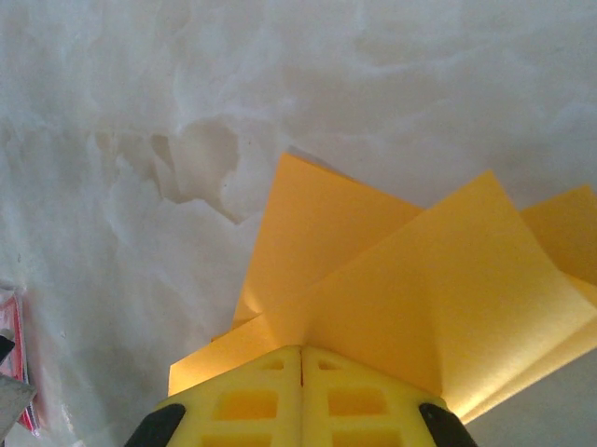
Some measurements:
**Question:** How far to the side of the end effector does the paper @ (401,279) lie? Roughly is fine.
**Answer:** right 2 centimetres

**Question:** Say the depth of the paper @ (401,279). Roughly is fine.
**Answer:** about 7 centimetres

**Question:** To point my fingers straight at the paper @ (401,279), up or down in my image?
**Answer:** up

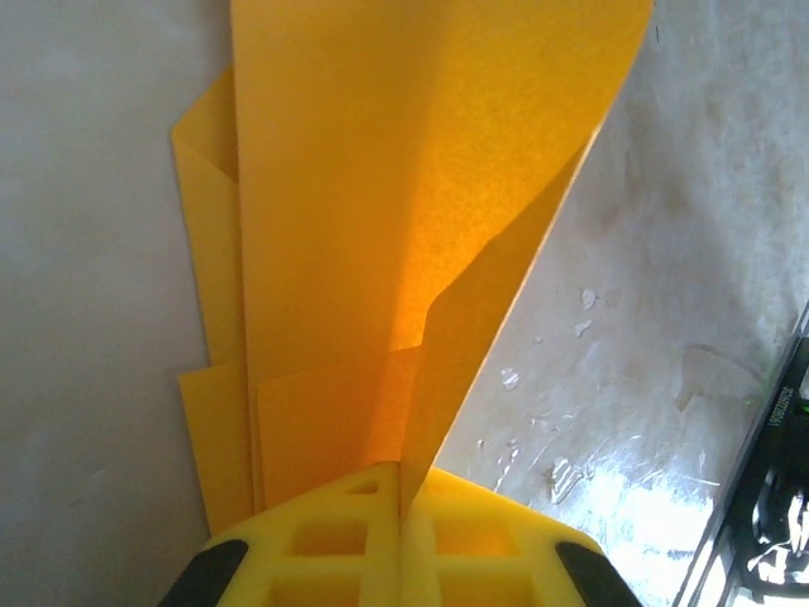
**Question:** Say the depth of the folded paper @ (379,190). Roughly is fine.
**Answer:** about 10 centimetres

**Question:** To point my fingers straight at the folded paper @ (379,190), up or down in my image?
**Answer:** up

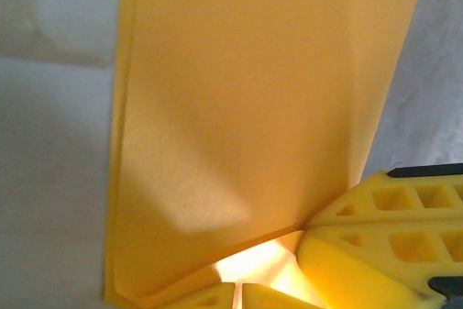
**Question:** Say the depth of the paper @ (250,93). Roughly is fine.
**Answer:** about 8 centimetres

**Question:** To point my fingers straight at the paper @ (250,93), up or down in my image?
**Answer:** up

